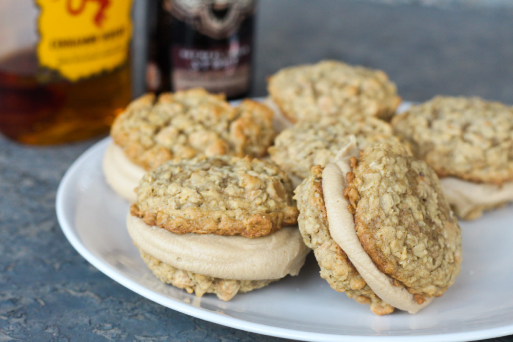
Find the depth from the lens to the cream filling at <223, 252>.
~12.4 inches.
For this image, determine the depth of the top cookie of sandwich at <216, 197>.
~12.7 inches.
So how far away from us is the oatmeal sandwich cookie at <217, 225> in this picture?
~12.5 inches.
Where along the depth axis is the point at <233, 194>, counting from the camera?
~12.8 inches.
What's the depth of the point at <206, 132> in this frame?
~14.9 inches.
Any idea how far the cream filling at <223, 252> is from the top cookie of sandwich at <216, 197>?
~0.8 inches.
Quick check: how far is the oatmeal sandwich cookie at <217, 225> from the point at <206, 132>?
~2.8 inches.
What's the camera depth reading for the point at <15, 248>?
~15.2 inches.
